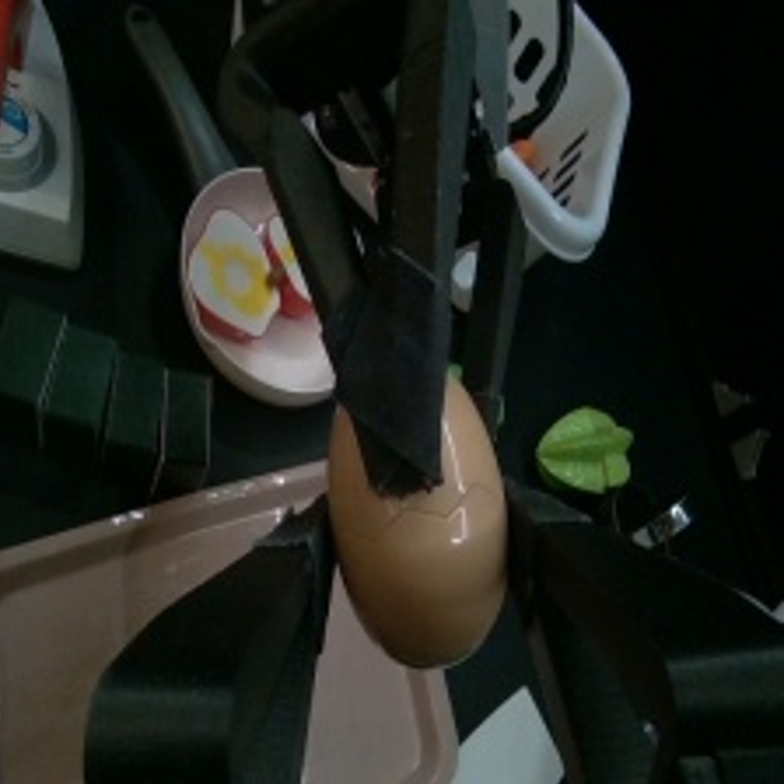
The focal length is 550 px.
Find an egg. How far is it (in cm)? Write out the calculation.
Position in the image: (232, 274)
Edges: (194, 288), (267, 264)
Apparent size = √((267 - 194)² + (288 - 264)²) = 77 px
Physical size ≈ 4.0 cm
Distance = focal length × physical size / apparent size = 550 × 4.0 / 77 = 28.6 cm
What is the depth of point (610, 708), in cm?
10.9
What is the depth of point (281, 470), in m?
0.296
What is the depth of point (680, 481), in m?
0.486
